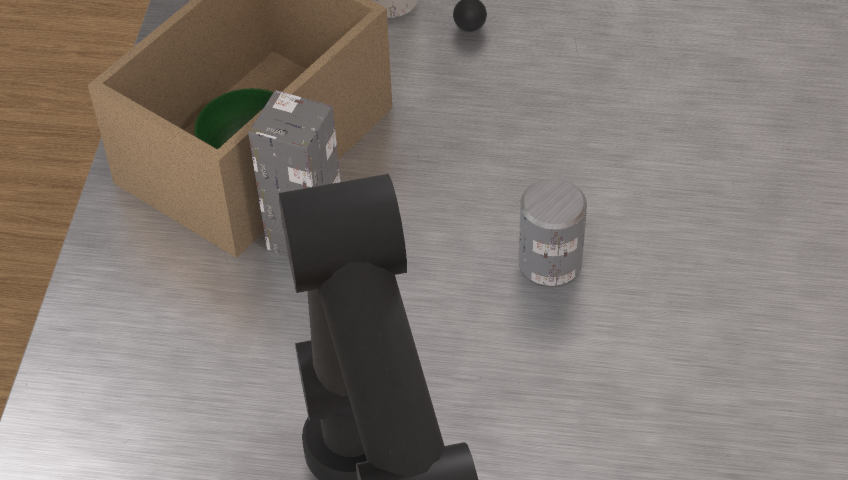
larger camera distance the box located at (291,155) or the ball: the ball
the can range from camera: 1.8 m
